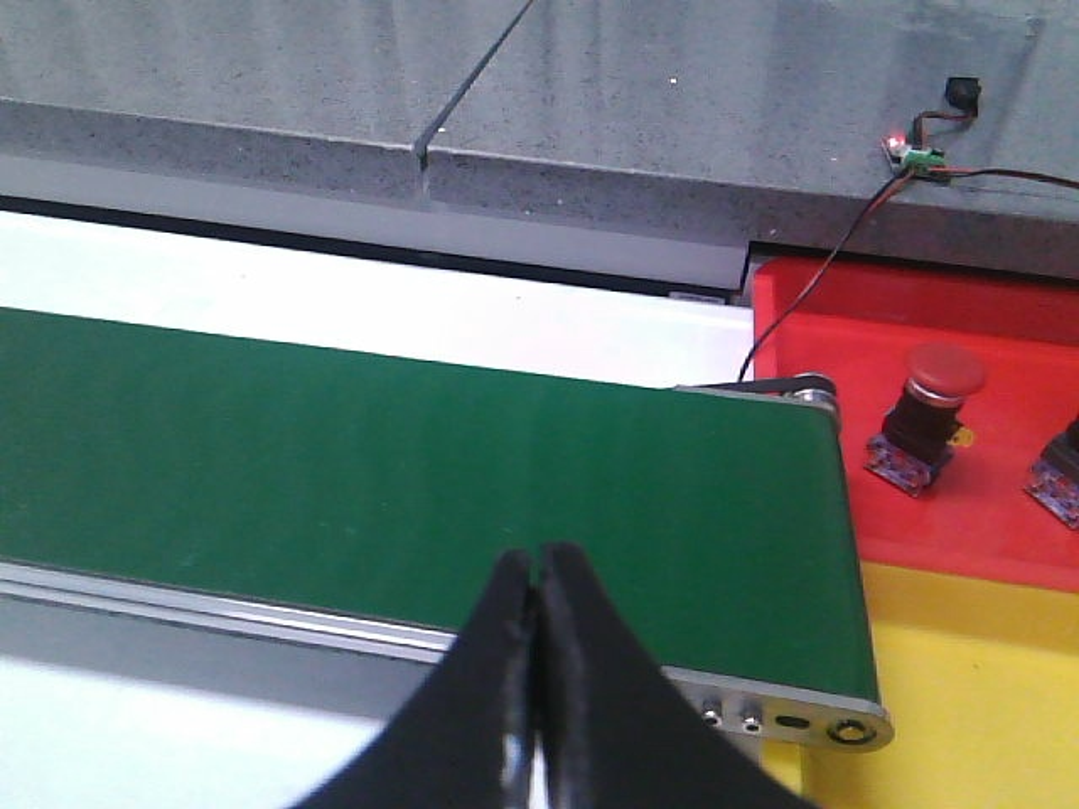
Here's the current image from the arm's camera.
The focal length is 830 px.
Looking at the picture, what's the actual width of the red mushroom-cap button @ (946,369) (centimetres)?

~4 cm

